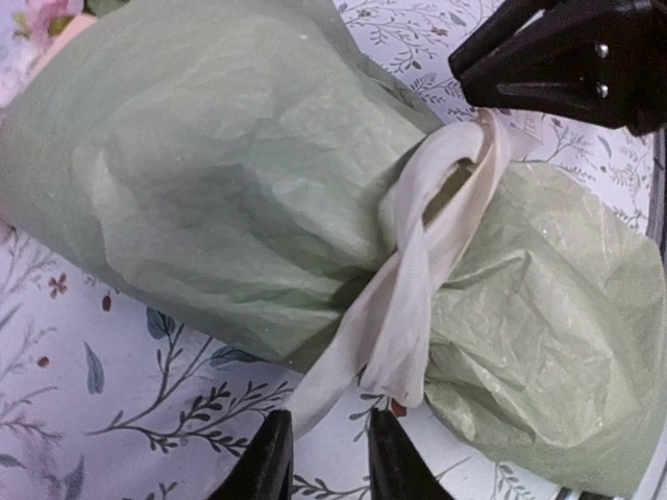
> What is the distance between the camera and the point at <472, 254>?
Maybe 0.105 meters.
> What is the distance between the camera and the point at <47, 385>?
Maybe 0.128 meters.
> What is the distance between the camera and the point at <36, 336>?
Maybe 0.138 meters.
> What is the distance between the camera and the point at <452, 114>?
Maybe 0.234 meters.
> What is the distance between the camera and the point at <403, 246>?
Maybe 0.091 meters.
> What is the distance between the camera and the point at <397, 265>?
Maybe 0.096 meters.
